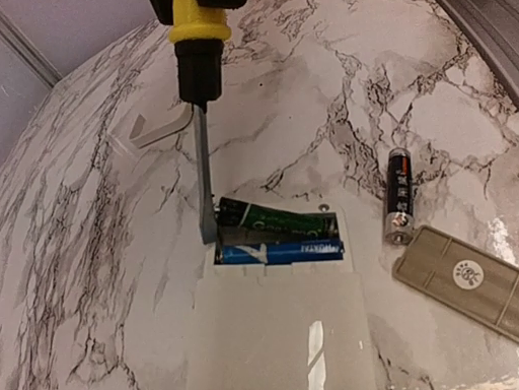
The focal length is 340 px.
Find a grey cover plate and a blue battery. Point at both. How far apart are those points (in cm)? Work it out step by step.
Grey cover plate: at (497, 294), depth ≈ 9.9 cm
Blue battery: at (325, 250), depth ≈ 11.8 cm
Offset across the image ≈ 6.0 cm
Depth offset = 11.8 - 9.9 = 1.9 cm
Total distance = sqrt(offset across the image^2 + depth offset^2) = sqrt(6.0^2 + 1.9^2) = 6.3 cm
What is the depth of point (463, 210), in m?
0.12
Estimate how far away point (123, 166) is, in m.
0.24
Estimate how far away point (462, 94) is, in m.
0.15
